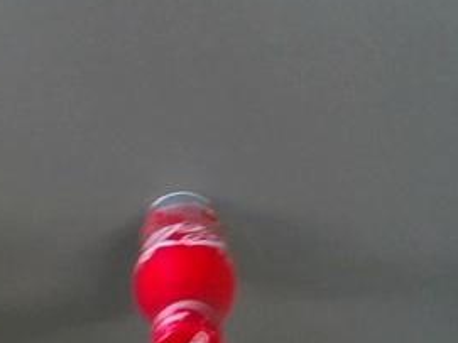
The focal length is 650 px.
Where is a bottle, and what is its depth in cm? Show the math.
Location: (185, 277)
Endpoints: (134, 288), (234, 288)
Size in the image = 234 − 134 = 100 px
Real size ≈ 4.7 cm
Distance from the camera = focal length × real size ÷ size in the image = 650 × 4.7 ÷ 100 = 30.6 cm
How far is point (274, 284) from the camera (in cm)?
43.9
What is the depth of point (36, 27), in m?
0.412
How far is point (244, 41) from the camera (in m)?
0.412
